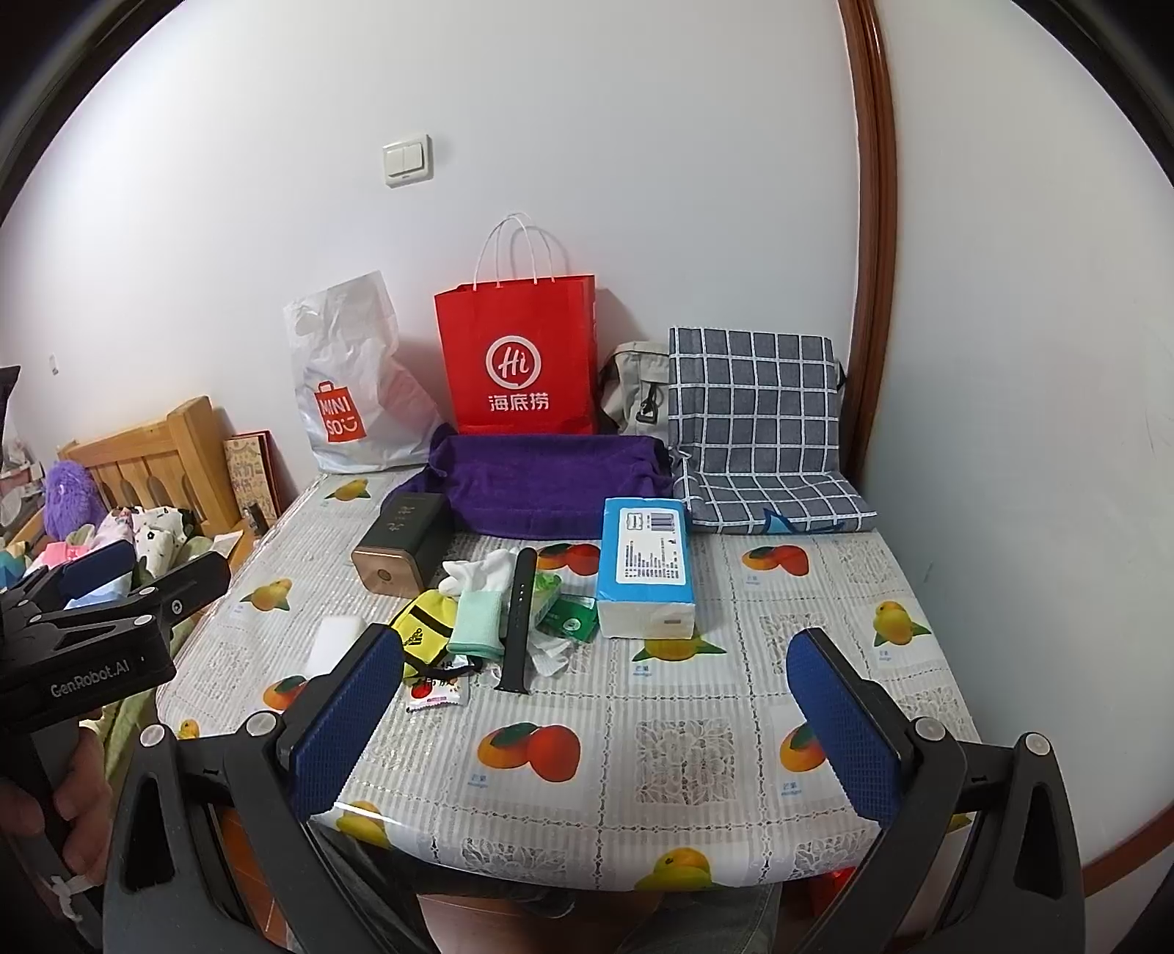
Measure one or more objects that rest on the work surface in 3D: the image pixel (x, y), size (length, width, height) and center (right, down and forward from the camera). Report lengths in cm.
1. blue white box: [644, 585], [14.9, 8.7, 5.9], [6.0, 9.3, 45.2] cm

